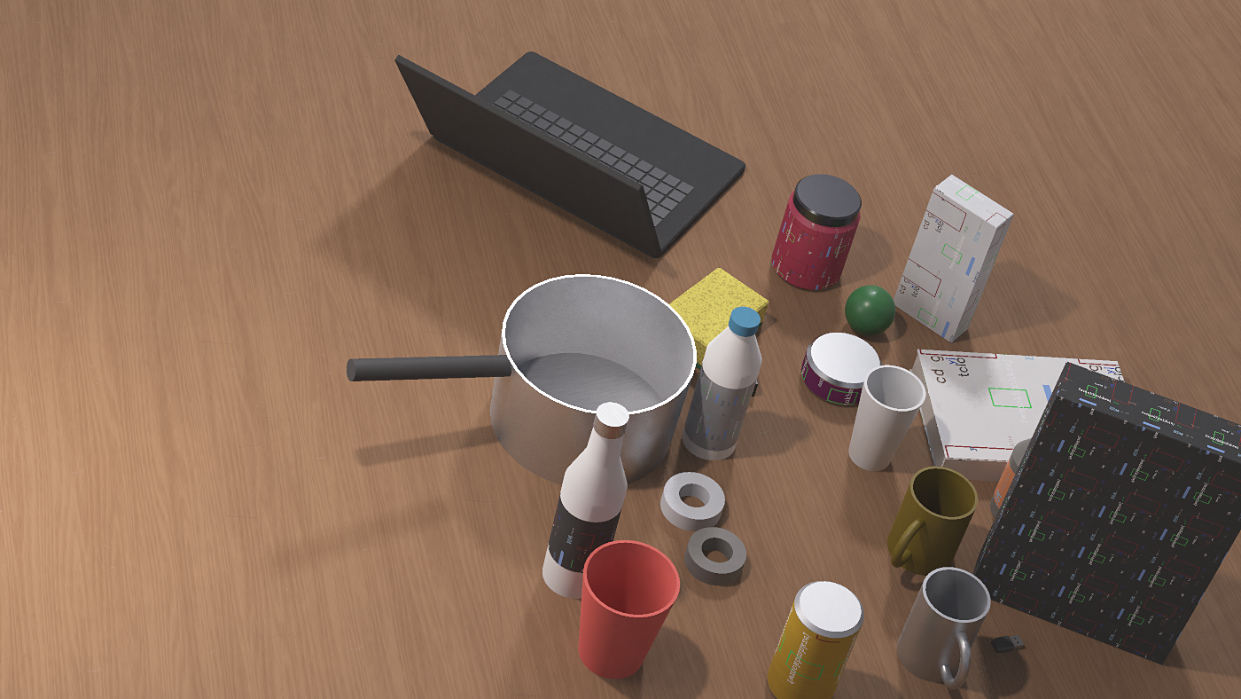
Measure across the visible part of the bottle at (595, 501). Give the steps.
Physical span: about 5.9 cm
Opposite edges: (560, 492), (622, 508)
Apparent span = sqrt((622 - 560)^2 + (508 - 492)^2) = 64 px
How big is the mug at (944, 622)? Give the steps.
Physical span: about 11.3 cm
Opposite edges: (925, 679), (963, 569)
Apparent span = sqrt((963 - 925)^2 + (679 - 569)^2) = 116 px
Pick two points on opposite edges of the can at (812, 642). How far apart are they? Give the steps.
Physical span: about 6.4 cm
Opposite edges: (783, 632), (849, 656)
Apparent span = sqrt((849 - 783)^2 + (656 - 632)^2) = 70 px
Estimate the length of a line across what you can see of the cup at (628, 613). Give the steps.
Physical span: about 13.0 cm
Opposite edges: (625, 677), (633, 541)
Apparent span = sqrt((633 - 625)^2 + (677 - 541)^2) = 136 px
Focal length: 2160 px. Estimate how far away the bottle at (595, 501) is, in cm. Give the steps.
Distance = focal length * physical span / apparent span = 2160 * 5.9 / 64 = 199.1 cm
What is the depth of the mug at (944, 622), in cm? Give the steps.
Distance = focal length * physical span / apparent span = 2160 * 11.3 / 116 = 210.4 cm
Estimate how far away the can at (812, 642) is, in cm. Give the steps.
Distance = focal length * physical span / apparent span = 2160 * 6.4 / 70 = 197.5 cm
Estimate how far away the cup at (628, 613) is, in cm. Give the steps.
Distance = focal length * physical span / apparent span = 2160 * 13.0 / 136 = 206.5 cm
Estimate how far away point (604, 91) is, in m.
2.65
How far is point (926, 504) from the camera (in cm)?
222.6
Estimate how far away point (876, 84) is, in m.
2.78
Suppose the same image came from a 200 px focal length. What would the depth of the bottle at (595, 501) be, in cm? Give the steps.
Distance = focal length * physical span / apparent span = 200 * 5.9 / 64 = 18.4 cm
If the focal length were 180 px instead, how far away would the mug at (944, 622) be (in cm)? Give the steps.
Distance = focal length * physical span / apparent span = 180 * 11.3 / 116 = 17.5 cm
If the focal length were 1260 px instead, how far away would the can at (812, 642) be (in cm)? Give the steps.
Distance = focal length * physical span / apparent span = 1260 * 6.4 / 70 = 115.2 cm
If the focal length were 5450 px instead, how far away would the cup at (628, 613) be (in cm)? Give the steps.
Distance = focal length * physical span / apparent span = 5450 * 13.0 / 136 = 521.0 cm
